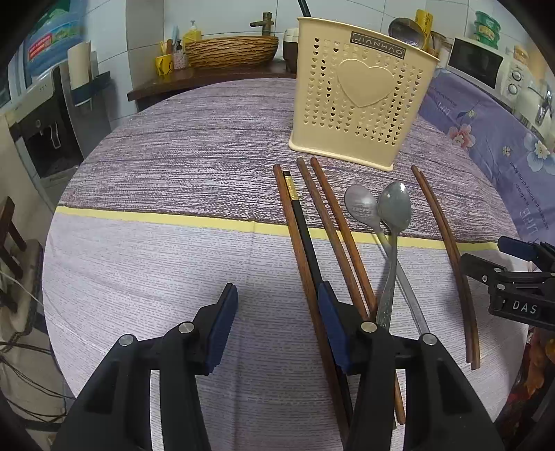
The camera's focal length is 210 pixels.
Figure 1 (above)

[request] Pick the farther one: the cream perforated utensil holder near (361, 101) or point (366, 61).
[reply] cream perforated utensil holder near (361, 101)
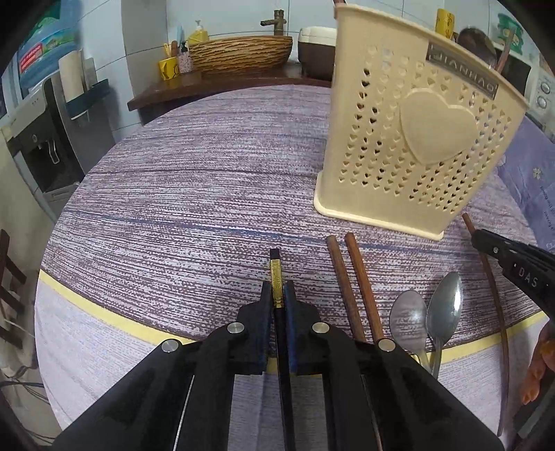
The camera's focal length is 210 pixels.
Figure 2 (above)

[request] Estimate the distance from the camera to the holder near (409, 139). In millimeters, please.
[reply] 102
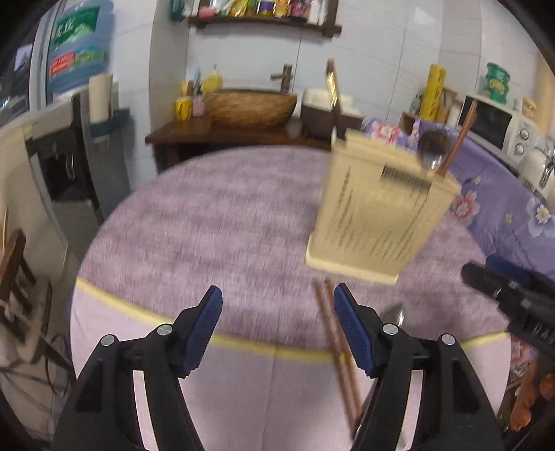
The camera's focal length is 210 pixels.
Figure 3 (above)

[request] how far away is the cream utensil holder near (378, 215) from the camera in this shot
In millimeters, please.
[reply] 196
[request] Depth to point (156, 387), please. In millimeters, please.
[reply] 44
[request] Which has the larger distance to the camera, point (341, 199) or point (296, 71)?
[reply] point (296, 71)
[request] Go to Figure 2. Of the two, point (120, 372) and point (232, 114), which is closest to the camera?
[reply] point (120, 372)
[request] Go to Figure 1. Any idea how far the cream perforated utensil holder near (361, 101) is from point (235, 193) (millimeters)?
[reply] 154
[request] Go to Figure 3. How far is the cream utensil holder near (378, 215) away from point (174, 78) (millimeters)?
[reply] 1083
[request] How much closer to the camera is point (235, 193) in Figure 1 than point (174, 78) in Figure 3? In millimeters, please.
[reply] 550
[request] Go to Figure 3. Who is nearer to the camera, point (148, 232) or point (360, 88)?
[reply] point (148, 232)
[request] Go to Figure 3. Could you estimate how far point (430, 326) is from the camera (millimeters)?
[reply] 203
